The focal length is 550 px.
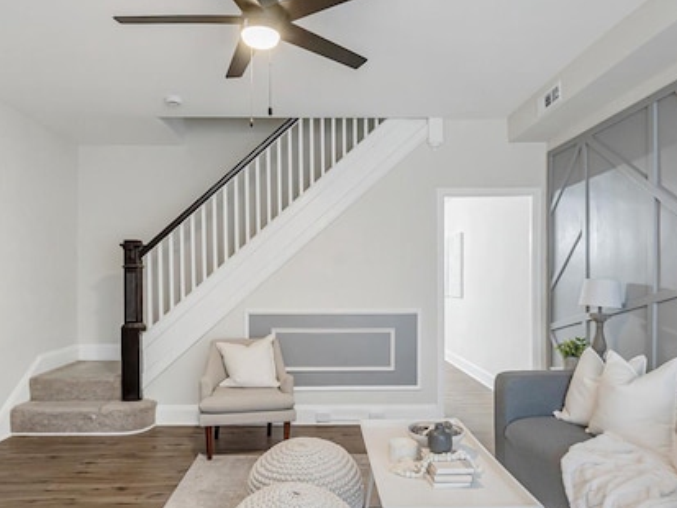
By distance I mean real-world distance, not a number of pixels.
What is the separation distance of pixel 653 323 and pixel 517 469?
130 centimetres

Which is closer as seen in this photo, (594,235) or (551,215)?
(594,235)

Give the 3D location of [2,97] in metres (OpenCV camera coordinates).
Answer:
(-2.64, -1.22, 4.37)

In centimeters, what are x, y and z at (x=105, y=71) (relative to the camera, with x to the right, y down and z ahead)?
(-160, -125, 385)

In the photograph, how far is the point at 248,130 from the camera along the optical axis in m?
5.95

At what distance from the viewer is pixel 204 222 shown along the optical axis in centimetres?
488

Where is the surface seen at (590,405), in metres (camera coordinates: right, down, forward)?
(1.41, 0.85, 3.00)

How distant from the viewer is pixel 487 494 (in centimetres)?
207

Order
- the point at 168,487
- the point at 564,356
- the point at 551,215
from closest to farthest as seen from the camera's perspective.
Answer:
the point at 168,487 → the point at 564,356 → the point at 551,215

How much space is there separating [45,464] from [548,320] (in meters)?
4.24

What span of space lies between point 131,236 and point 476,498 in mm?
4723

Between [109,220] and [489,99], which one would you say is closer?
[489,99]

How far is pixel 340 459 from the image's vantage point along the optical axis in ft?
8.68

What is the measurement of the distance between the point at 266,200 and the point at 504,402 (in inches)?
131

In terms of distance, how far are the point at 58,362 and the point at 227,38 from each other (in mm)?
3599

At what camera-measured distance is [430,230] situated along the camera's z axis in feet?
16.7

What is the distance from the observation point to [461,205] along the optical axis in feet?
26.2

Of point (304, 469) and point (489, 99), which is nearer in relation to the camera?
point (304, 469)

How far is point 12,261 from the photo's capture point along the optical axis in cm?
453

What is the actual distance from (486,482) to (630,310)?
6.93ft

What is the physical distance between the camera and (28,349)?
185 inches

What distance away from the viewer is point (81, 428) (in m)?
4.41

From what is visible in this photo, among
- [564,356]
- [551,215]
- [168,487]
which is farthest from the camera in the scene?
[551,215]
